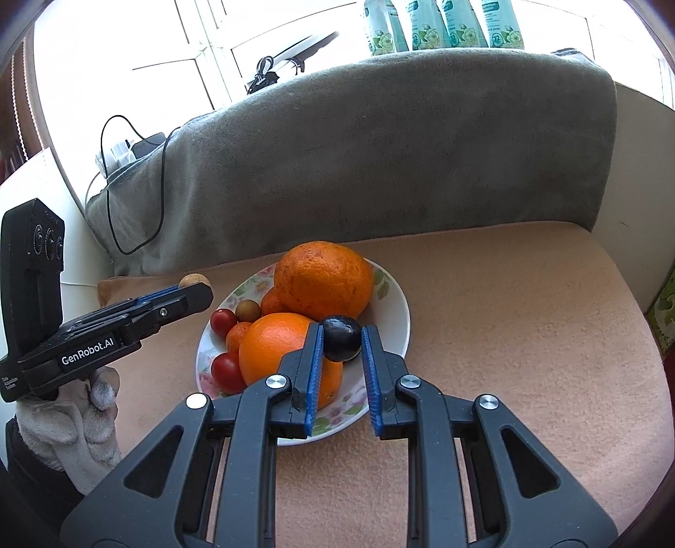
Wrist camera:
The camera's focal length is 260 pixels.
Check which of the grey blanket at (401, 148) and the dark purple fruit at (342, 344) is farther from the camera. Comparing the grey blanket at (401, 148) with the dark purple fruit at (342, 344), the object at greater depth is the grey blanket.
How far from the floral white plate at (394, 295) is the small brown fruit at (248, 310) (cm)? The small brown fruit at (248, 310) and the floral white plate at (394, 295) sit about 12.4 centimetres from each other.
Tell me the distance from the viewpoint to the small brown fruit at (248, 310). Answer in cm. Measured from the camera, the small brown fruit at (248, 310) is 21.5 centimetres away.
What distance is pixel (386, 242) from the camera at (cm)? From where the picture was taken, pixel (386, 242) is about 26.3 centimetres away.
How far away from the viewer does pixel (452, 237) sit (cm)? Pixel (452, 237) has a depth from the camera of 24.2 centimetres.
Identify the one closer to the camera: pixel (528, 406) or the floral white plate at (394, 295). When pixel (528, 406) and the floral white plate at (394, 295) are compared by distance to the camera, the closer is pixel (528, 406).
